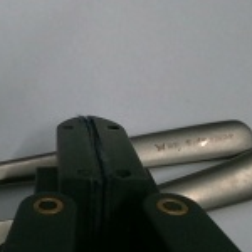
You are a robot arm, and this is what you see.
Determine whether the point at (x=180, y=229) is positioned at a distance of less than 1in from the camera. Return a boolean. False
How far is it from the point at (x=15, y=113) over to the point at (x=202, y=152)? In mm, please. I'd say 66mm.
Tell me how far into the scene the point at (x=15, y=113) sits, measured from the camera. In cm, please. Its depth is about 12.2cm.
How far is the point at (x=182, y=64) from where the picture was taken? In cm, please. 15.0cm.
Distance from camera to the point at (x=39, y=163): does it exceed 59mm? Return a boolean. True
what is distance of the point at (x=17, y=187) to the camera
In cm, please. Maybe 11.1cm.
